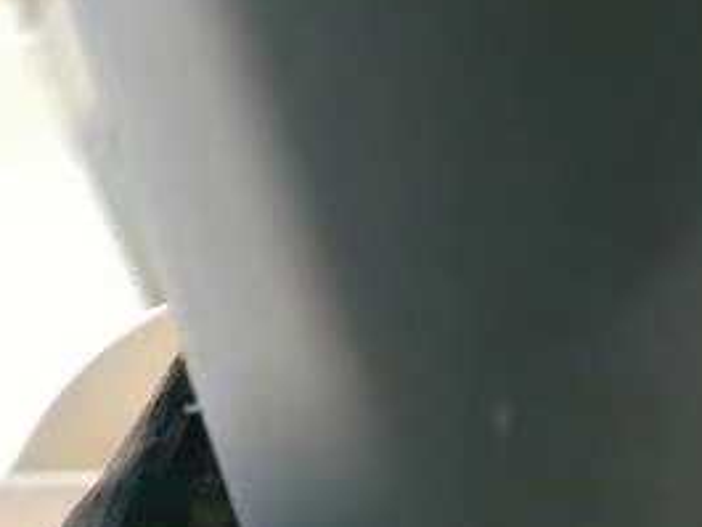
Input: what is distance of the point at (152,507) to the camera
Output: From the viewpoint of this photo, the point at (152,507) is 68 mm away.
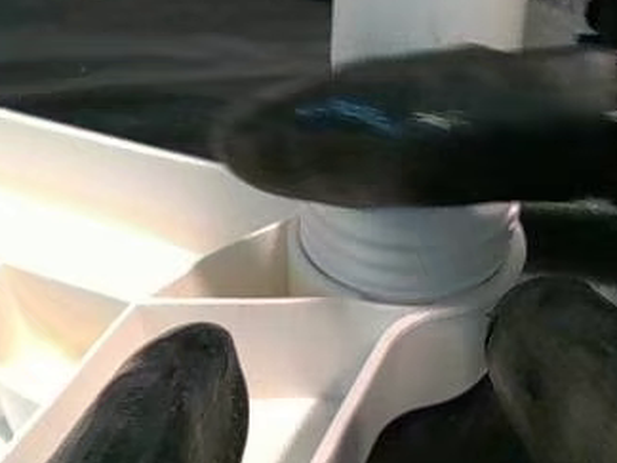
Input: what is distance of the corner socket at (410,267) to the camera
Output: From the viewpoint of this photo, the corner socket at (410,267) is 165 mm away.
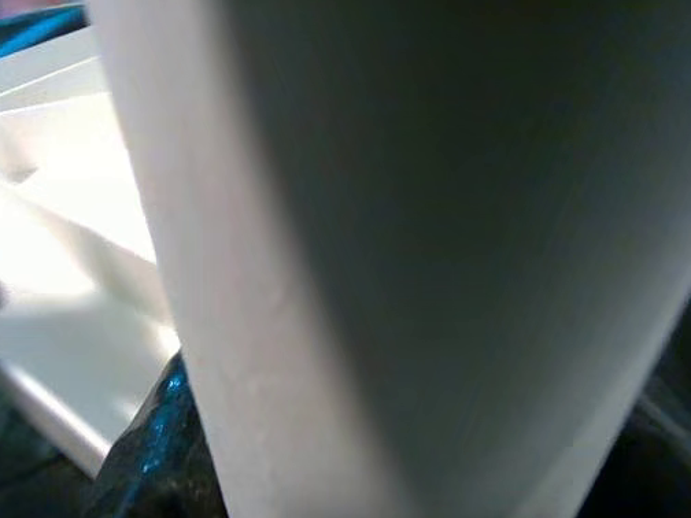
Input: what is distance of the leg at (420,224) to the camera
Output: From the viewpoint of this photo, the leg at (420,224) is 50 mm away.
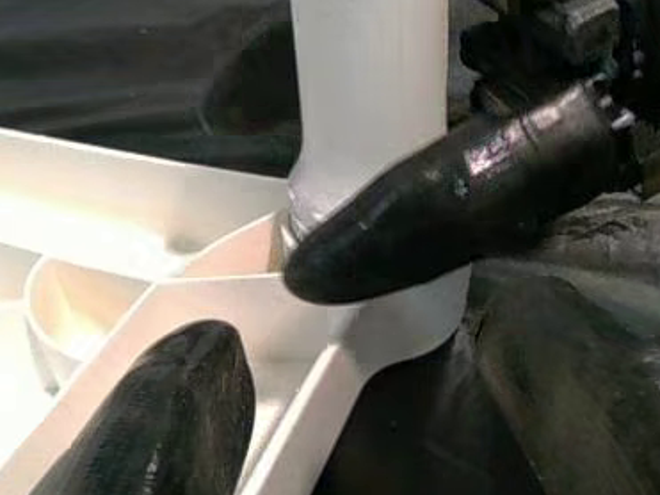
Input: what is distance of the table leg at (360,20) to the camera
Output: From the viewpoint of this photo, the table leg at (360,20) is 152 mm away.
